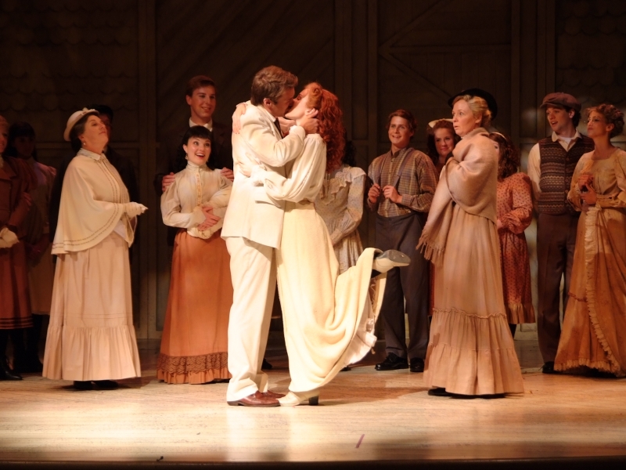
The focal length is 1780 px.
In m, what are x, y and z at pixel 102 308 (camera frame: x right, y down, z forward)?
(-1.28, 0.44, 10.80)

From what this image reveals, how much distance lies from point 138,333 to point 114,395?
241 inches

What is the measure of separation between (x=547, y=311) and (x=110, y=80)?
575cm

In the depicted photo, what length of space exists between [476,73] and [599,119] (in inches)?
163

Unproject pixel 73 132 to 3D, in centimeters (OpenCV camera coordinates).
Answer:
(-149, -64, 1108)

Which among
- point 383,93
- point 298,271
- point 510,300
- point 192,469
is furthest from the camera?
point 383,93

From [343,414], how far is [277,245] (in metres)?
0.97

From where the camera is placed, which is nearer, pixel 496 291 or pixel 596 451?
pixel 596 451

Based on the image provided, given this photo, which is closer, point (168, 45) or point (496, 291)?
point (496, 291)

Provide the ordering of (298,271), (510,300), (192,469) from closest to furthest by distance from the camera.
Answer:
(192,469)
(298,271)
(510,300)

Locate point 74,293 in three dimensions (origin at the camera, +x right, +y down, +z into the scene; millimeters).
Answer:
(-1439, 352, 10754)

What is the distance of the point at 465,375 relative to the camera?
9.81 meters

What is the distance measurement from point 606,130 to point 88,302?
3.62 meters

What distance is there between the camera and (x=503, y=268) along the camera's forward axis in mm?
12025

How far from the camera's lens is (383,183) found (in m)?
12.5

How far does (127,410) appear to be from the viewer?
30.3ft

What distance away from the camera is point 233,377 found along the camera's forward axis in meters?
9.41

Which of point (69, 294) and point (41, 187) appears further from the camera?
point (41, 187)

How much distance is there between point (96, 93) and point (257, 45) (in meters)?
1.56

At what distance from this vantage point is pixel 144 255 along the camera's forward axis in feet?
53.2

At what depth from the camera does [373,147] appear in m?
15.9

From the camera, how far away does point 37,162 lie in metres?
13.8

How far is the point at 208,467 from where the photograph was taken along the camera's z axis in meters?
6.38
